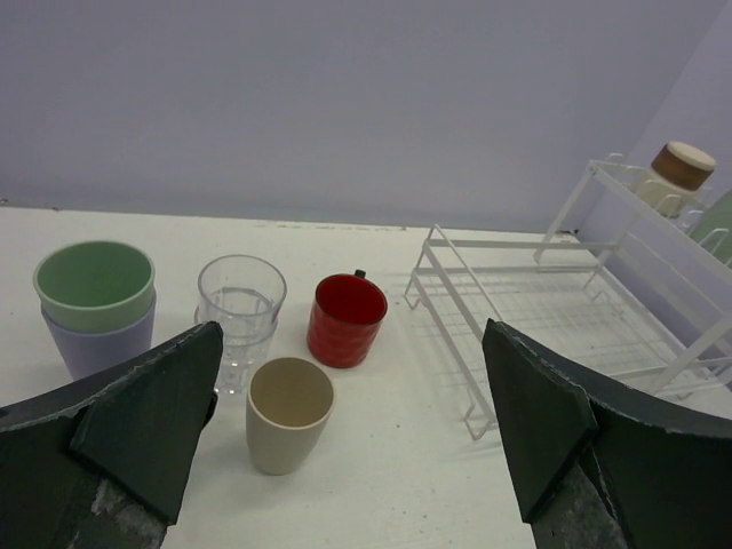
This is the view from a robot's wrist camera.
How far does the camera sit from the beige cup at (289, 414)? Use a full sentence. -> The range from the camera to the beige cup at (289, 414) is 0.447 m.
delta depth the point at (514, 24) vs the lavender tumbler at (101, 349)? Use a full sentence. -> The point at (514, 24) is more remote from the camera than the lavender tumbler at (101, 349) by 0.326 m.
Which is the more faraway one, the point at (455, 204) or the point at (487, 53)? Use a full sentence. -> Of the point at (455, 204) and the point at (487, 53), the more remote from the camera is the point at (455, 204).
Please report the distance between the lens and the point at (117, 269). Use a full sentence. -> From the viewpoint of this photo, the point at (117, 269) is 0.396 m away.
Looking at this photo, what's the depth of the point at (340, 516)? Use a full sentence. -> In this image, the depth of the point at (340, 516) is roughly 0.422 m.
